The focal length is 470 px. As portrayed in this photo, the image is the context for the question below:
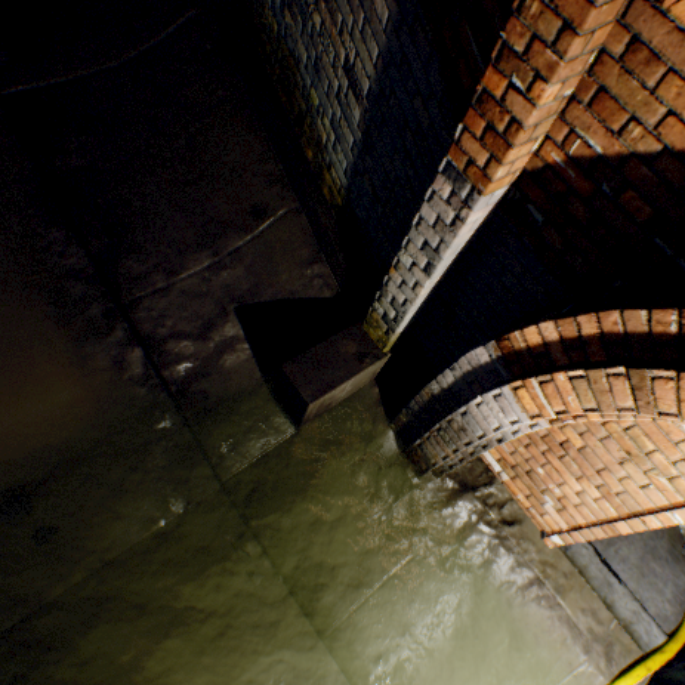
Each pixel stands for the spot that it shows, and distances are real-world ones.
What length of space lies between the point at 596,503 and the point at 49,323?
3650 mm

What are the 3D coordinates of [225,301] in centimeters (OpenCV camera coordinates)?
(-83, -30, 354)

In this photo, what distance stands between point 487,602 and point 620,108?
3.17 m

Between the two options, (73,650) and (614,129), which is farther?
(73,650)

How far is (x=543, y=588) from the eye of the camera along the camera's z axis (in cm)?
324

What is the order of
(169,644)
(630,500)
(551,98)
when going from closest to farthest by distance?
(551,98) → (630,500) → (169,644)

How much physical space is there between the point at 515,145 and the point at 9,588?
365cm

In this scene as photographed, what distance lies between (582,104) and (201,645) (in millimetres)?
3629

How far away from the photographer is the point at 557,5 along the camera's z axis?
1419 millimetres

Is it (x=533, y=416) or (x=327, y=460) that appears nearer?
(x=533, y=416)

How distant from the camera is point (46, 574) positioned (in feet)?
10.1

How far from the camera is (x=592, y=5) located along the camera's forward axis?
133 centimetres

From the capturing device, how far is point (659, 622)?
3322mm

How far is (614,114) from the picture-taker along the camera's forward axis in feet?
5.29

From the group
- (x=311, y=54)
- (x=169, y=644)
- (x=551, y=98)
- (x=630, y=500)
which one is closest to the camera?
(x=551, y=98)

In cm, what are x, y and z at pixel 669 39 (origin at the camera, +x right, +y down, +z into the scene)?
(99, -92, 136)

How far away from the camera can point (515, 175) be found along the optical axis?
2.06 m

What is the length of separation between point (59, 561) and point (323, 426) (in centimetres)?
186

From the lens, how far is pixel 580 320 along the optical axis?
1.84 meters

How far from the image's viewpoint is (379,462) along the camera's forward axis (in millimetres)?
3606

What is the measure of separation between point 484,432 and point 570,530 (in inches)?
48.5

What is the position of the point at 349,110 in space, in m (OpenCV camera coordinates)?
(0.06, -1.37, 2.83)

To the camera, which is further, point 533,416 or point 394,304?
point 394,304
